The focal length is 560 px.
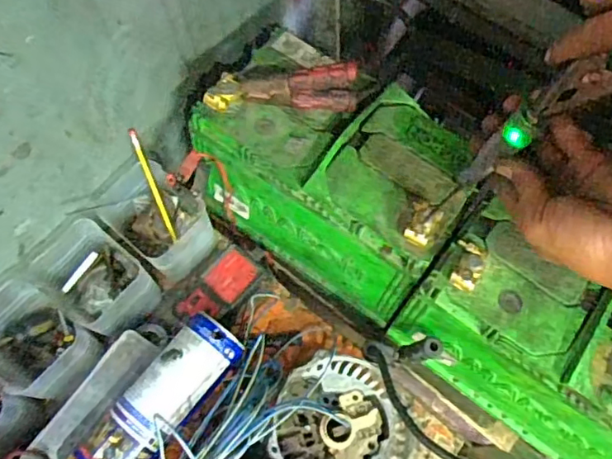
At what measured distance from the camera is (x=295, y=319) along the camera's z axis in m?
0.668

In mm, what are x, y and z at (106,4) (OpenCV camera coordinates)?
(-173, -195, 495)

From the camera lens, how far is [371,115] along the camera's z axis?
0.619 meters

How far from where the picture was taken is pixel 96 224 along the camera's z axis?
24.82 inches

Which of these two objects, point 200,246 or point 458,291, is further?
point 200,246

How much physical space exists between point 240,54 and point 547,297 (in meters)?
0.452

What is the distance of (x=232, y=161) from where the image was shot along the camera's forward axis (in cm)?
62.1

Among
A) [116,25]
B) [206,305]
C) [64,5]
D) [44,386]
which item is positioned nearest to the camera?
[64,5]

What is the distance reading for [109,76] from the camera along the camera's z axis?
557 mm

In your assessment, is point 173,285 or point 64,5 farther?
point 173,285

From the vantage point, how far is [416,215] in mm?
554

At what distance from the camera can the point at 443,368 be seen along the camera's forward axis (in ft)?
2.278

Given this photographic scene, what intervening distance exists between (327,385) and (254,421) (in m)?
0.097

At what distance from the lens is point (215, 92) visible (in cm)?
58.4

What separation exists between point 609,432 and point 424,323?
202 mm

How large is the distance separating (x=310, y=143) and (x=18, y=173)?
28.3 cm

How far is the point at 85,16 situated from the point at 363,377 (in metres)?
0.436

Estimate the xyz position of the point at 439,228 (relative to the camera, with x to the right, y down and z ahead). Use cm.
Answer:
(13.6, -0.1, 56.7)

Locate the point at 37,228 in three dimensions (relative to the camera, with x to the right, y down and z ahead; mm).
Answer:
(-285, -1, 609)

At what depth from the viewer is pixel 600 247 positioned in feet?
1.185

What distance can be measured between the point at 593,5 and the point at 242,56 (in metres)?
0.453

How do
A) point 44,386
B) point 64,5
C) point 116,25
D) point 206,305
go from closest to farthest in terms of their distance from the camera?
point 64,5
point 116,25
point 44,386
point 206,305

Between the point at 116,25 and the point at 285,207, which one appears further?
the point at 285,207
